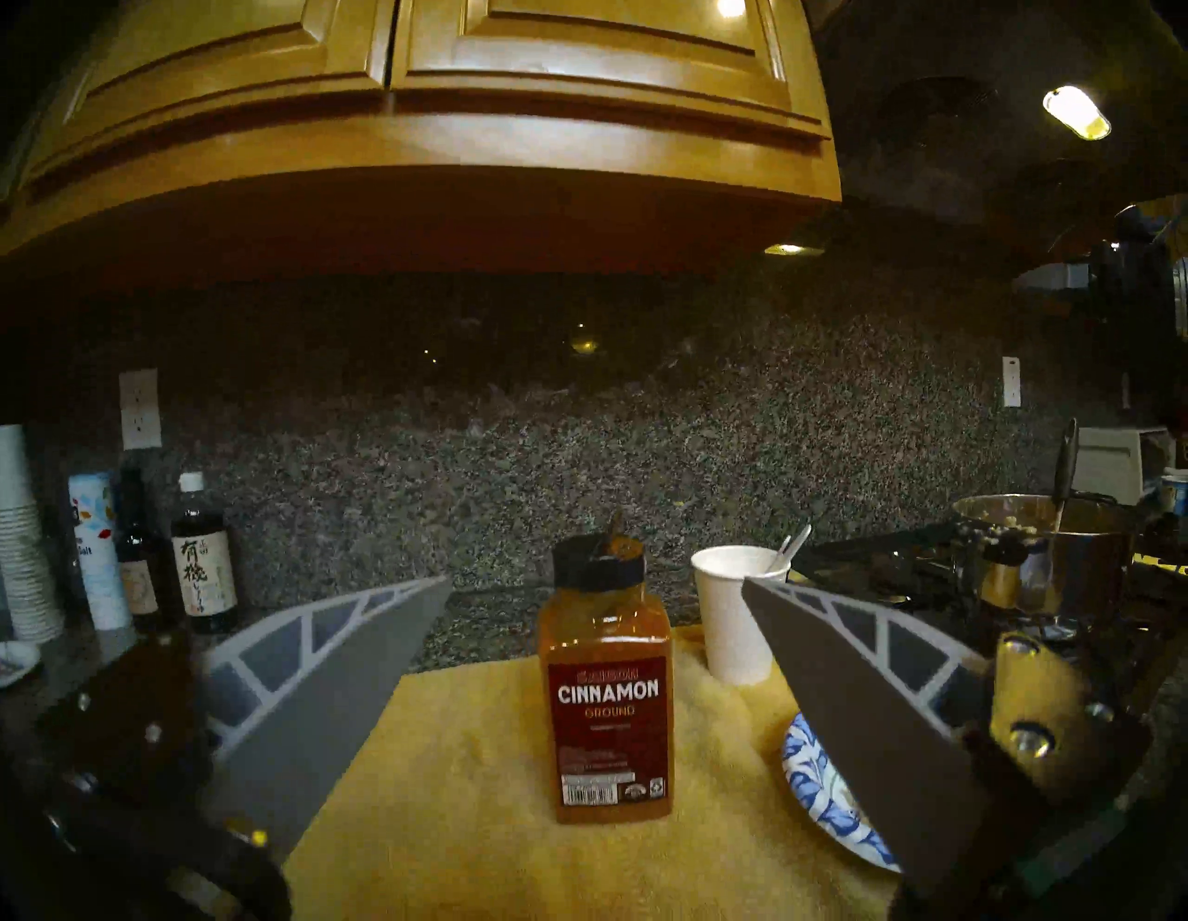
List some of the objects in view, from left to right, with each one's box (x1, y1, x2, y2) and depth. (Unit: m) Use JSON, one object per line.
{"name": "dark soy sauce bottle", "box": [171, 472, 239, 634], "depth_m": 0.482}
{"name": "yellow towel", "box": [285, 627, 898, 921], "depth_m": 0.251}
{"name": "wooden cabinet", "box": [392, 0, 830, 137], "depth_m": 0.369}
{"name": "cinnamon bottle", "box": [537, 532, 674, 823], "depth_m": 0.236}
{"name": "white paper cup", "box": [691, 545, 790, 685], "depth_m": 0.381}
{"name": "blue patterned plate", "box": [782, 713, 901, 872], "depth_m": 0.218}
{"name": "white wall outlet", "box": [1002, 356, 1021, 408], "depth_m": 0.871}

